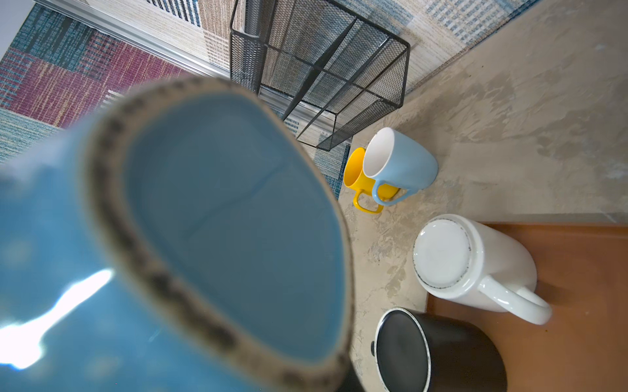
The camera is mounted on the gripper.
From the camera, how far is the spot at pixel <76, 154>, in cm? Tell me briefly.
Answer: The depth of the spot at pixel <76, 154> is 4.7 cm.
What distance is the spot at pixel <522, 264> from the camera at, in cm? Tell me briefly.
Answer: The spot at pixel <522, 264> sits 21.3 cm from the camera.
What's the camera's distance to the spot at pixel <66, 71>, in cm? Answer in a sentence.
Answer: The spot at pixel <66, 71> lies at roughly 58.1 cm from the camera.
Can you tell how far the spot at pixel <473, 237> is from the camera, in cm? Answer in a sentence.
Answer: The spot at pixel <473, 237> appears at a camera distance of 20.7 cm.
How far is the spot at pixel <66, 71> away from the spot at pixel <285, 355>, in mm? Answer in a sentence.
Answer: The direct distance between the spot at pixel <66, 71> and the spot at pixel <285, 355> works out to 891 mm.
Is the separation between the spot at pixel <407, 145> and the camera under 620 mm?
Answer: Yes.
